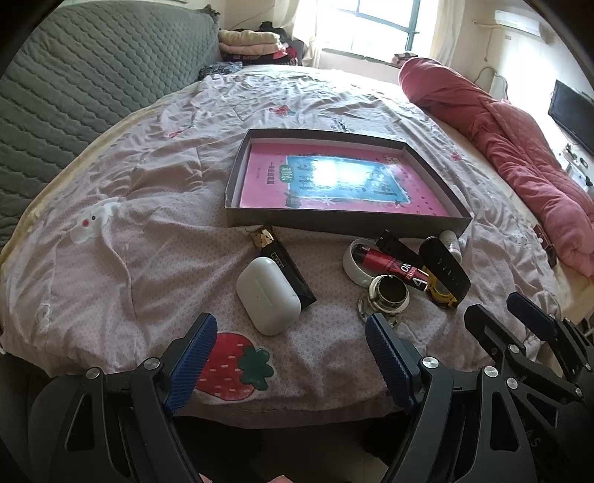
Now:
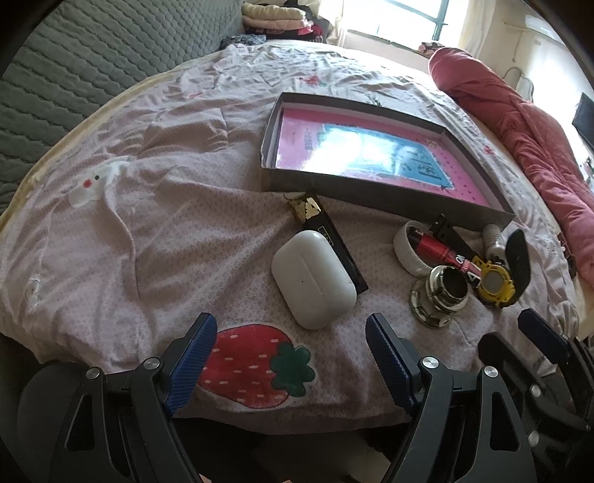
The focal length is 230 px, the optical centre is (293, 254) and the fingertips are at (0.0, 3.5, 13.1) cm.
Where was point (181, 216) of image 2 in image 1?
[165, 250]
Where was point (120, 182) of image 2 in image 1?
[114, 222]
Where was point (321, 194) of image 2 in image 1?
[277, 225]
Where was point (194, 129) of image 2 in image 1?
[173, 170]
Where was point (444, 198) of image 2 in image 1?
[394, 214]
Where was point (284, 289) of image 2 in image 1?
[246, 305]
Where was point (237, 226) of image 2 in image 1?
[210, 256]
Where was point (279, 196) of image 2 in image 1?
[241, 230]
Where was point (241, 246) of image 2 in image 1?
[212, 272]
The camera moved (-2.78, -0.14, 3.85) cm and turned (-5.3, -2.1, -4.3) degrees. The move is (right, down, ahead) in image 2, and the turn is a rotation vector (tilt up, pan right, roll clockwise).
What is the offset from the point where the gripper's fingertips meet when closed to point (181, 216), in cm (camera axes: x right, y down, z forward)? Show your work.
Match in image 1: (165, 250)
Lens distortion: too large to triangulate
Depth by eye ≈ 16.5 cm
Right of the camera ≈ -8.8 cm
Down from the camera ≈ -3.0 cm
Offset = (right, down, depth) - fingertips = (-8.8, -3.0, 16.5) - (0.0, 3.5, 13.1) = (-8.8, -6.5, 3.4) cm
Between the fingers? no
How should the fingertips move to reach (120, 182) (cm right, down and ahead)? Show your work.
Match in image 1: (114, 222)
Lens distortion: too large to triangulate
Depth by eye ≈ 17.6 cm
Right of the camera ≈ -17.5 cm
Down from the camera ≈ -7.3 cm
Offset = (right, down, depth) - fingertips = (-17.5, -7.3, 17.6) - (0.0, 3.5, 13.1) = (-17.5, -10.8, 4.5) cm
Between the fingers? no
